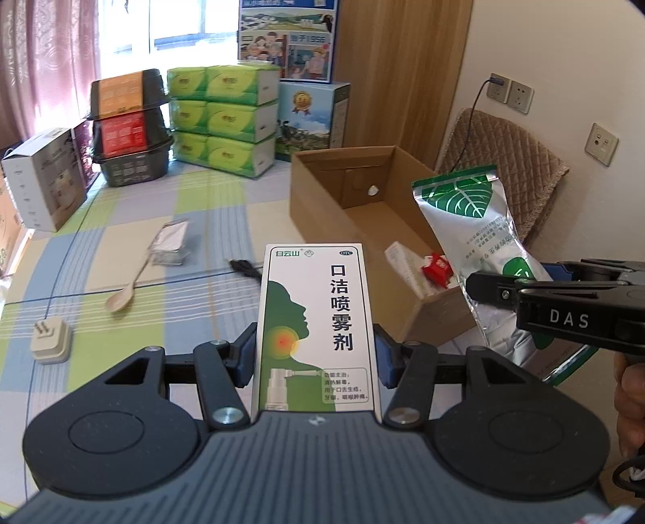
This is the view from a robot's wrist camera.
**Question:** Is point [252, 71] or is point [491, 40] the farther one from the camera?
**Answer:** point [491, 40]

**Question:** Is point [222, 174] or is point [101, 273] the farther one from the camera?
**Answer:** point [222, 174]

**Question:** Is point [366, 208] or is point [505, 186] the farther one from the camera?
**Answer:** point [505, 186]

